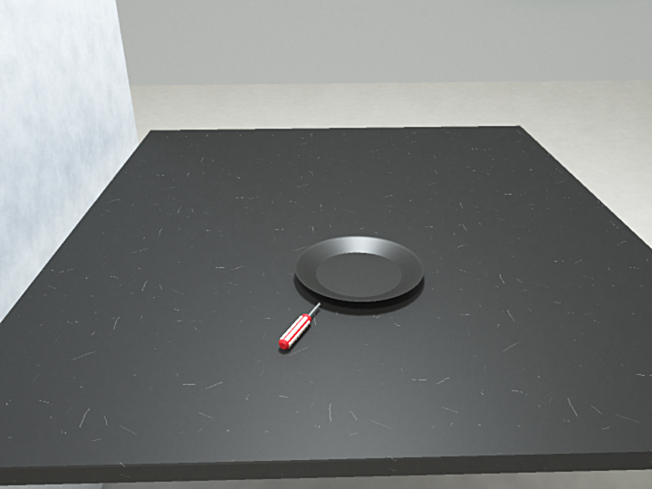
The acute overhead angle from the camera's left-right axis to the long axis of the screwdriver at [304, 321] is 64 deg.
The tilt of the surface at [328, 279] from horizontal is 0 deg.
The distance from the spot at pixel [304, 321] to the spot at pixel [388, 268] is 22.3 cm.
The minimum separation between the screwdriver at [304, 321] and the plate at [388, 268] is 1.4 cm.
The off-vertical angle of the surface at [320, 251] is 65 deg.
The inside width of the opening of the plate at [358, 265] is 21.8 cm.
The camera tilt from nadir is 62 deg.
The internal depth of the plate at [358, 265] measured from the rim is 1.6 cm.
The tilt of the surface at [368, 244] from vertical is 65 deg.
